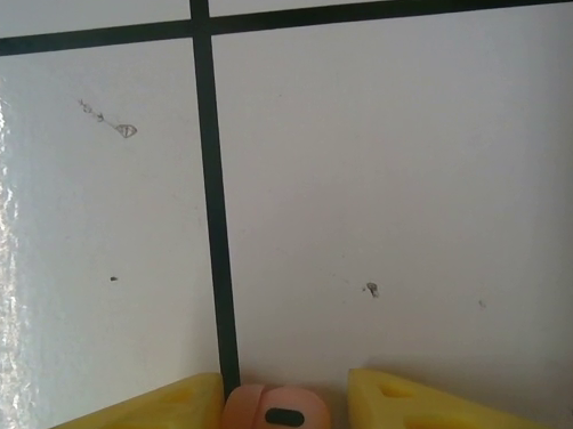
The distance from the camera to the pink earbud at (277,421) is 8.7 cm.
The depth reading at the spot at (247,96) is 9.5 cm.
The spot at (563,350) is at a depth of 9.4 cm.
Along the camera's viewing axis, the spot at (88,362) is 9.4 cm out.
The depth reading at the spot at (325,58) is 9.5 cm.
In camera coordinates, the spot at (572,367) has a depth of 9.4 cm.
